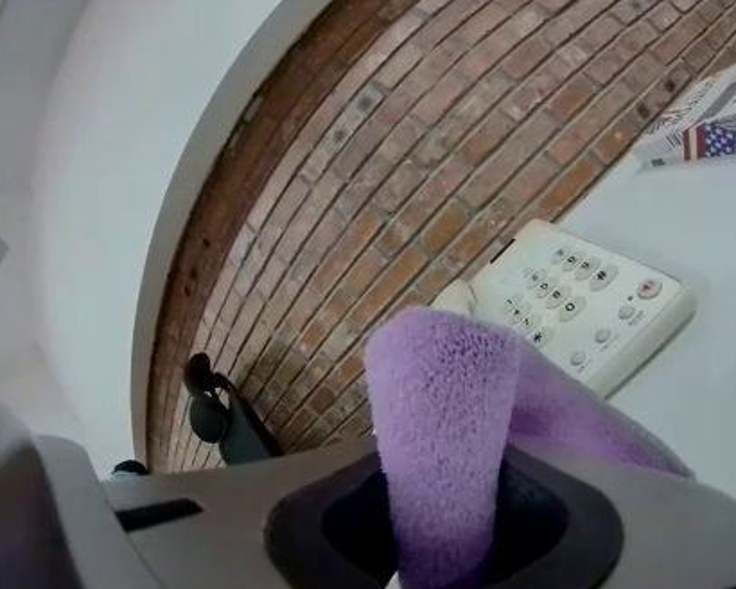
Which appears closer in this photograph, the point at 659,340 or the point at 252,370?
the point at 659,340

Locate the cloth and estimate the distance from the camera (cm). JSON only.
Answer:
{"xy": [438, 413], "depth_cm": 6.0}

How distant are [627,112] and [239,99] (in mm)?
811

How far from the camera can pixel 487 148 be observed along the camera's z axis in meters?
0.435

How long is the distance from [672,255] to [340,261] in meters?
0.567

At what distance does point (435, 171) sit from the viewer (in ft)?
1.589

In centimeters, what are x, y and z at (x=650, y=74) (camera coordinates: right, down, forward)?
(51.8, -46.1, 25.3)

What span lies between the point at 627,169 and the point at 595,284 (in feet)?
1.185

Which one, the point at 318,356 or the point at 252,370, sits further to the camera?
the point at 252,370

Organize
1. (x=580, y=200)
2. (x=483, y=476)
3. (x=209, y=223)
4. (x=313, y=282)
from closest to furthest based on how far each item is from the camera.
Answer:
(x=483, y=476) → (x=580, y=200) → (x=313, y=282) → (x=209, y=223)

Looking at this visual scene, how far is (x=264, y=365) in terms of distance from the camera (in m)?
0.791

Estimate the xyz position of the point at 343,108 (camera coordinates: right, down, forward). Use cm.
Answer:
(-7.0, -38.7, 52.2)

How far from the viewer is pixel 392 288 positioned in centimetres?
57.8

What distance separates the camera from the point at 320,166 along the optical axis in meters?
0.573

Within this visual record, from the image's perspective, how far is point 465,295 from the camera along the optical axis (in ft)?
0.830

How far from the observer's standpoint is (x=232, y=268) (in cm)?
74.2

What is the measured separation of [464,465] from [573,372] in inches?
4.06

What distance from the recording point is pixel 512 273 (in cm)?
22.3
